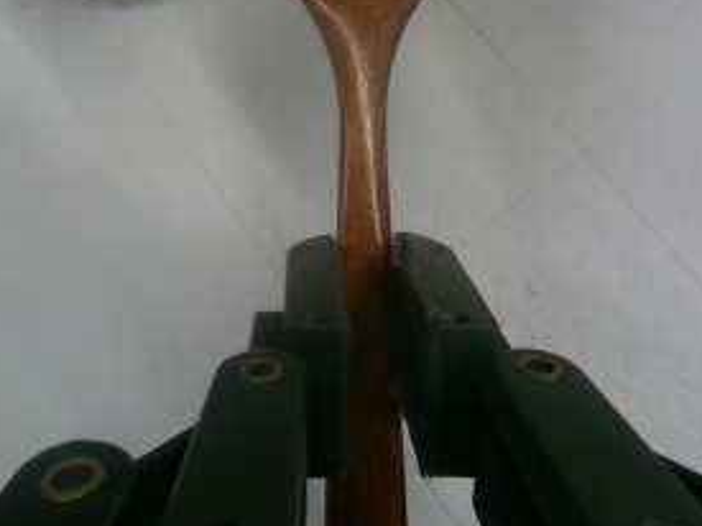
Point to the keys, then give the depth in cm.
I can't see the keys here.

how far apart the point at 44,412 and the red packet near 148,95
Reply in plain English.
I don't see any red packet in this image.

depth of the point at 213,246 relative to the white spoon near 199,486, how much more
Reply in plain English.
I can't answer that: there isn't a white spoon in the photo.

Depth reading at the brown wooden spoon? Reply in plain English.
Depth: 10.3 cm.

